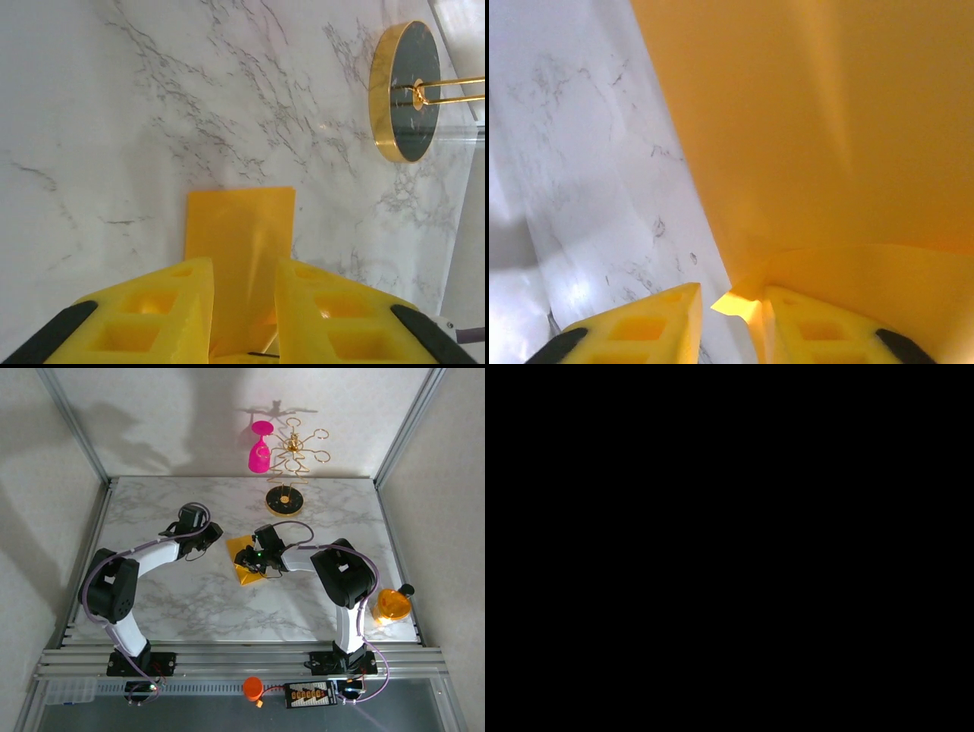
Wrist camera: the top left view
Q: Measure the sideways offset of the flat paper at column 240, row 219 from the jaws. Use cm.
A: That's 0.3 cm to the left.
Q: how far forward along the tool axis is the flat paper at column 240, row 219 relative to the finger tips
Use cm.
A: Approx. 9.3 cm.
